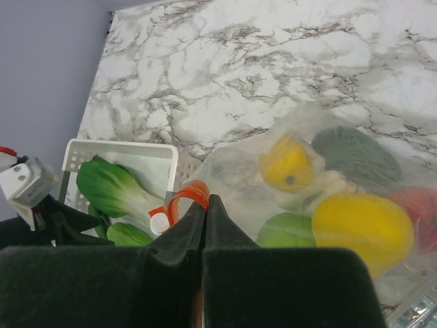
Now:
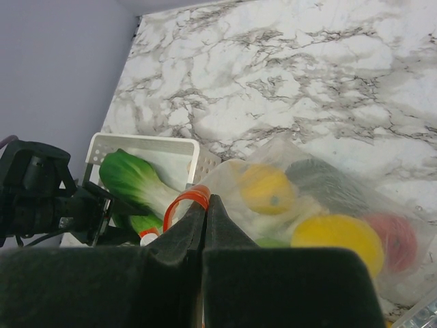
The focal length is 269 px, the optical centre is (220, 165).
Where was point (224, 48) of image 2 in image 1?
[200, 46]
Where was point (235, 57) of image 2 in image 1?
[213, 54]
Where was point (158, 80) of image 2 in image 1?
[134, 80]
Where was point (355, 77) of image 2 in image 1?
[334, 75]
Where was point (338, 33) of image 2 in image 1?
[316, 29]
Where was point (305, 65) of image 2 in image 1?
[284, 63]
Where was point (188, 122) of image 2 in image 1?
[167, 124]
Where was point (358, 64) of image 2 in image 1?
[337, 61]
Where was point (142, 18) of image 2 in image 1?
[114, 13]
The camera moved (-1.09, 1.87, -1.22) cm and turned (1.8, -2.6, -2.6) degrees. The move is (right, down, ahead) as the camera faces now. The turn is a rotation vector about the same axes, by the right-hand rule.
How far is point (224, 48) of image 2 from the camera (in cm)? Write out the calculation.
Match in image 1: (200, 46)
Lens distortion: small
Without the rotation = (200, 46) rotated by (-1.8, 2.6, 2.6) degrees = (218, 56)
Parallax in y = 56 - 48 = 8 px, too small to triangulate
Estimated depth ~ 51.9 cm
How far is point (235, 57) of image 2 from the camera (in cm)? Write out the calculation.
Match in image 1: (213, 54)
Lens distortion: small
Without the rotation = (213, 54) rotated by (-1.8, 2.6, 2.6) degrees = (230, 64)
Parallax in y = 64 - 57 = 7 px, too small to triangulate
Estimated depth ~ 49.9 cm
